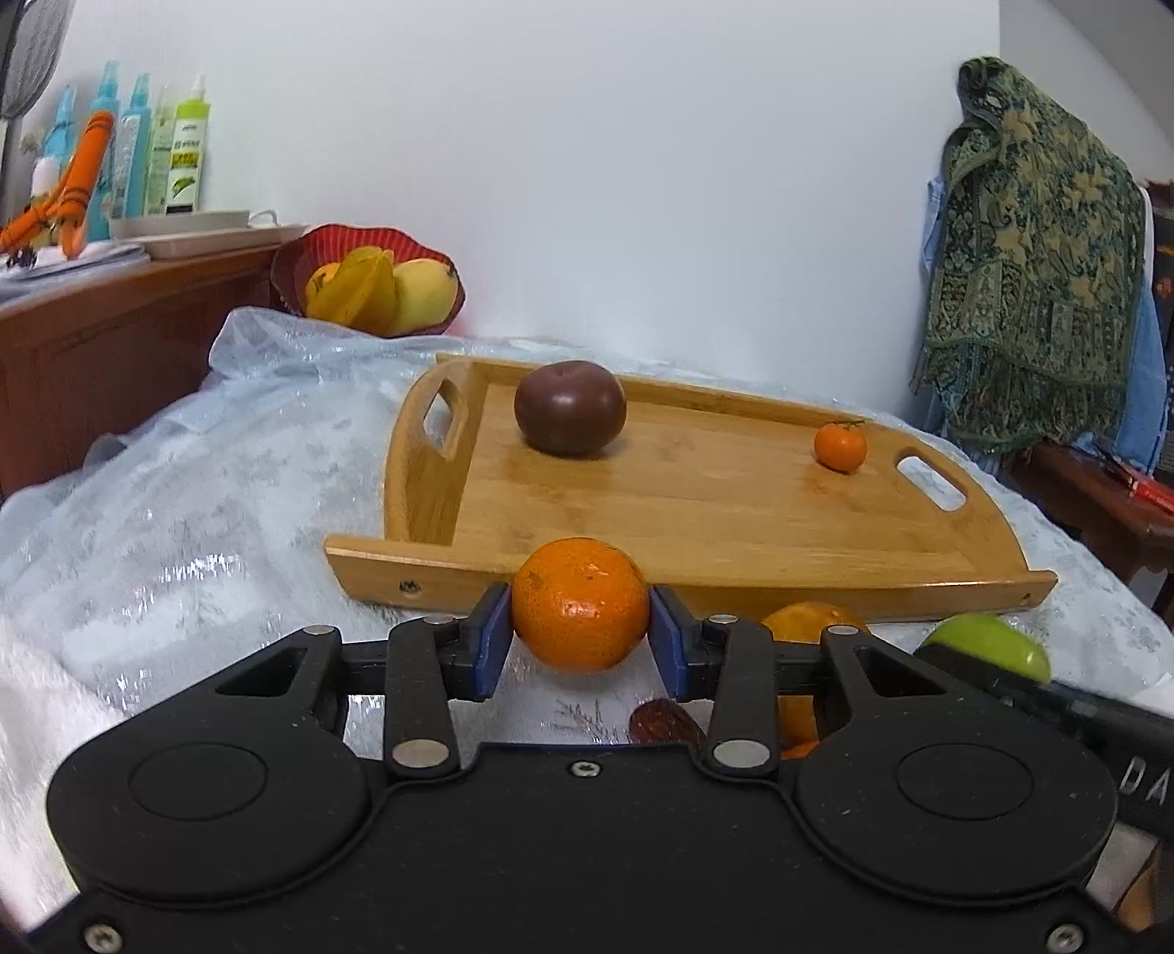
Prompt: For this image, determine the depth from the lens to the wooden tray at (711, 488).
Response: About 31.3 cm.

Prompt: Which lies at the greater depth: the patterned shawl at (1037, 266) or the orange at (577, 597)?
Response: That would be the patterned shawl.

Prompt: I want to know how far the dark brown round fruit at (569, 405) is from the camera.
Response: Roughly 30.5 cm from the viewpoint.

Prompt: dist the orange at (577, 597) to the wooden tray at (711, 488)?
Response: They're about 19.5 cm apart.

